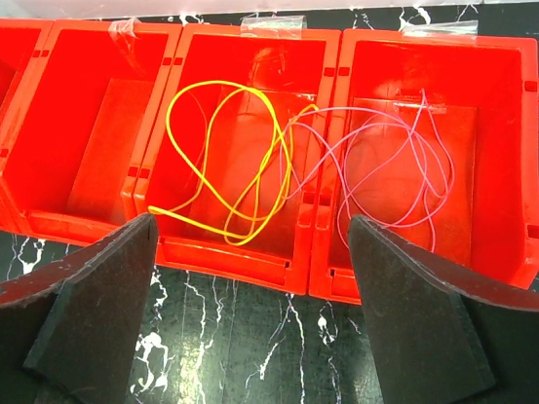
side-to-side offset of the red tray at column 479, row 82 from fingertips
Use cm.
16.2 cm to the right, more or less.
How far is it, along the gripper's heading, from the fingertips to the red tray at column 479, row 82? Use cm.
Roughly 14.3 cm.
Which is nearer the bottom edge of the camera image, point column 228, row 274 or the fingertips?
Point column 228, row 274 is closer to the bottom edge than the fingertips.
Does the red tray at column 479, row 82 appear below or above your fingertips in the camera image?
The red tray at column 479, row 82 appears above the fingertips in the camera image.
